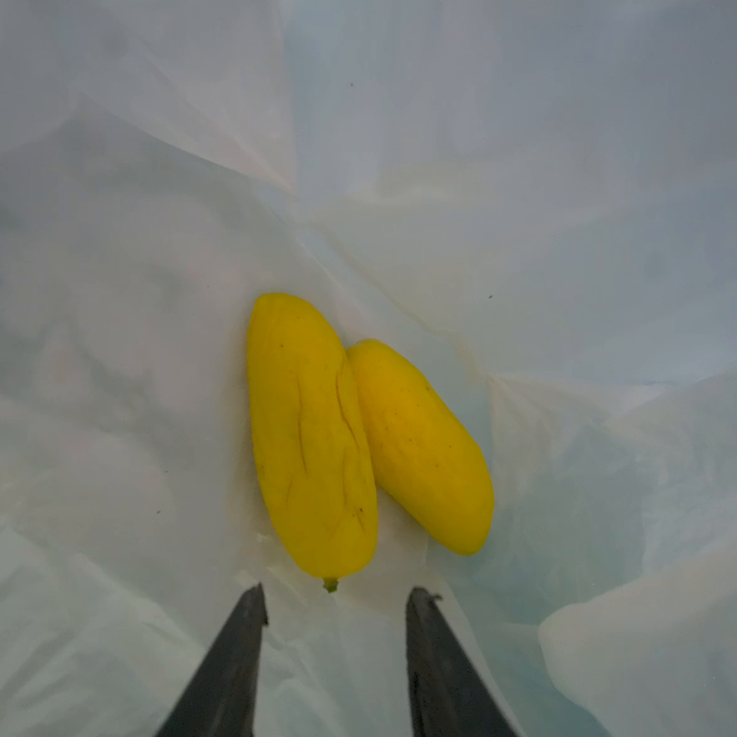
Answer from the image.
How far to the side of the end effector does the oblong yellow fruit near (429,464) lie (centimetres)? Number only. Positive means left.
-5
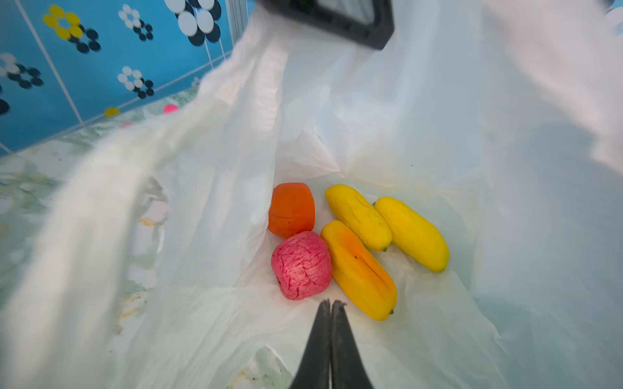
How far to the side of the end effector does the yellow-orange oblong fruit near (360,274) lie (centimetres)? Number only. Use signs: + is left.
-4
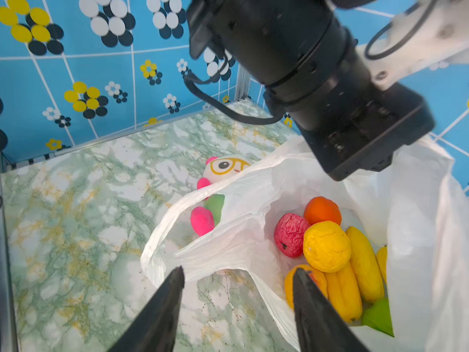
How far to the side of the end effector does the green fruit near (377,316) lie (centimetres)? Number only. Count left as positive.
-20
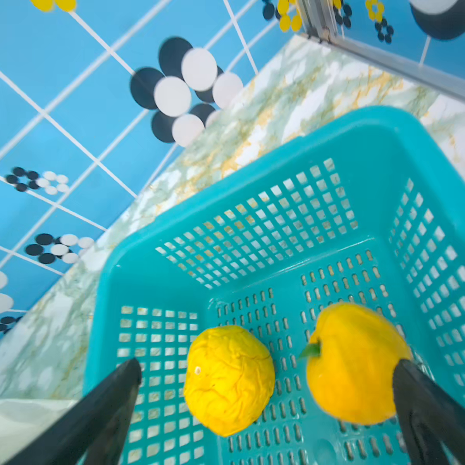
How far to the side of the end effector does the teal basket near (352,218) lie (centimetres)? Number only. Count left as positive.
-8
